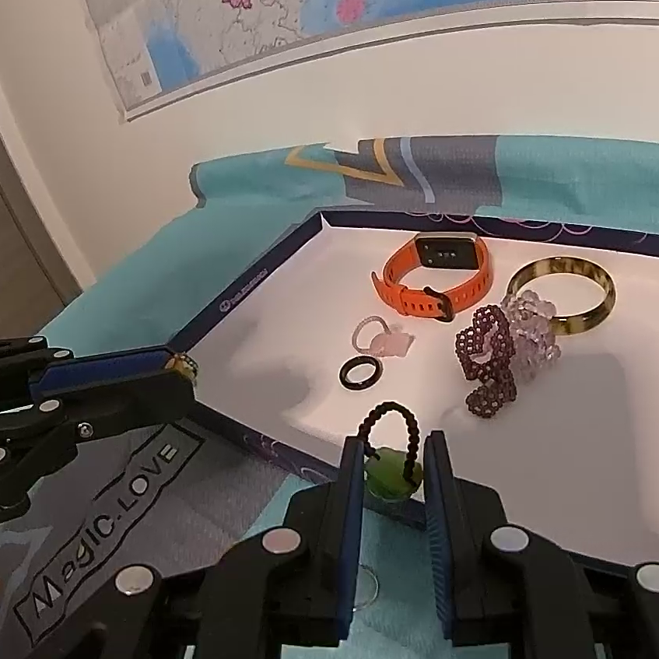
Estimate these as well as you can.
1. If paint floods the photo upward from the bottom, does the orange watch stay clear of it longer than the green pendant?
yes
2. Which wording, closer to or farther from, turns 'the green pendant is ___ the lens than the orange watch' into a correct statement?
closer to
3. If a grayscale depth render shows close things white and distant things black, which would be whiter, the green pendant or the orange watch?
the green pendant
